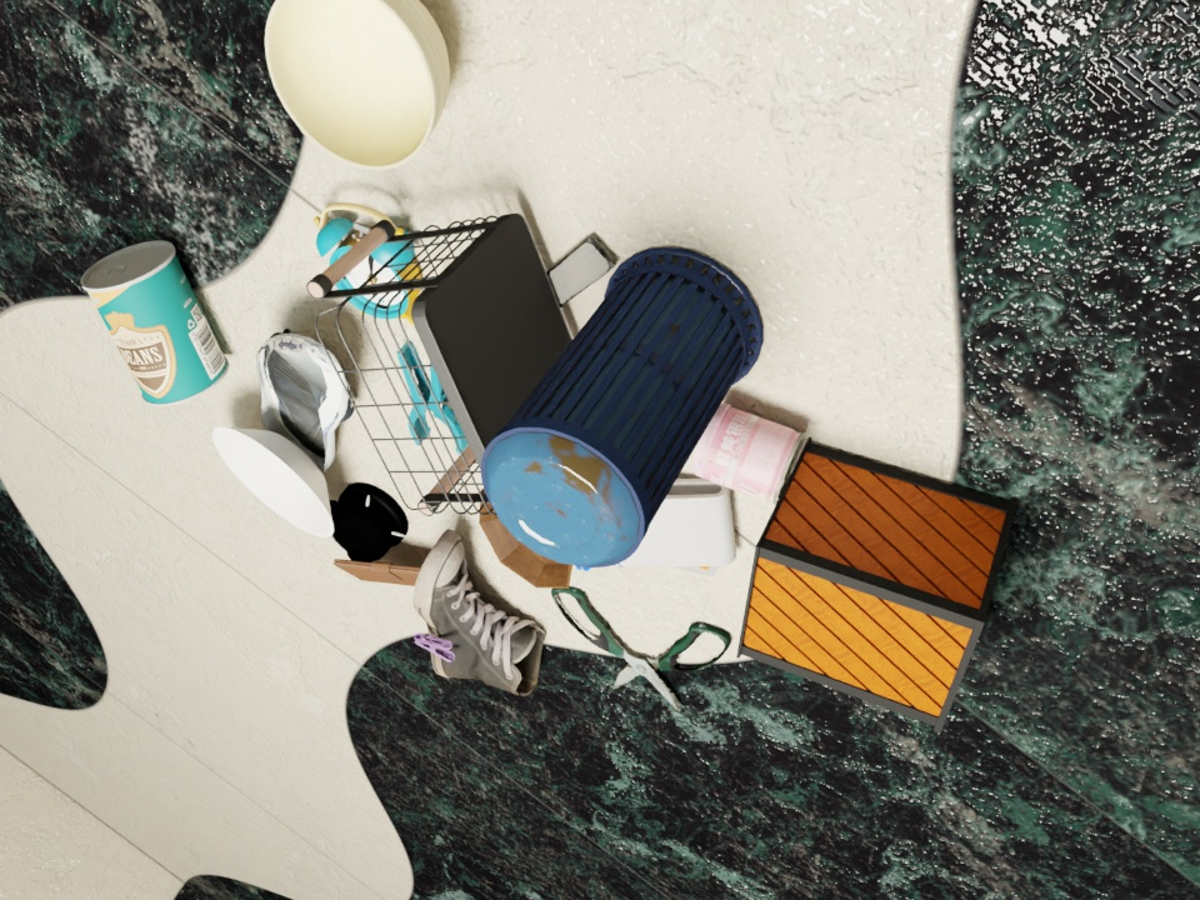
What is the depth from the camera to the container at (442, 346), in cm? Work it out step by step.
Opposite edges: (457, 223), (457, 514)
True size across the line of sight ~ 24.7 cm
Apparent size = 514 - 223 = 291 px
Focal length ~ 1150 px
Depth = focal length * true size / apparent size = 1150 * 24.7 / 291 = 97.6 cm
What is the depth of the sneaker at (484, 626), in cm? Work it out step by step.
Opposite edges: (420, 567), (531, 691)
True size across the line of sight ~ 18.7 cm
Apparent size = sqrt((531 - 420)**2 + (691 - 567)**2) = 166 px
Depth = focal length * true size / apparent size = 1150 * 18.7 / 166 = 129.5 cm
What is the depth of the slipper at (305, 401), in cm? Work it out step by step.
Opposite edges: (319, 340), (319, 466)
True size across the line of sight ~ 13.1 cm
Apparent size = 466 - 340 = 126 px
Depth = focal length * true size / apparent size = 1150 * 13.1 / 126 = 119.6 cm
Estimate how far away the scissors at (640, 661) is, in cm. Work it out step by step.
Opposite edges: (550, 594), (730, 642)
True size across the line of sight ~ 20.2 cm
Apparent size = sqrt((730 - 550)**2 + (642 - 594)**2) = 186 px
Depth = focal length * true size / apparent size = 1150 * 20.2 / 186 = 124.9 cm
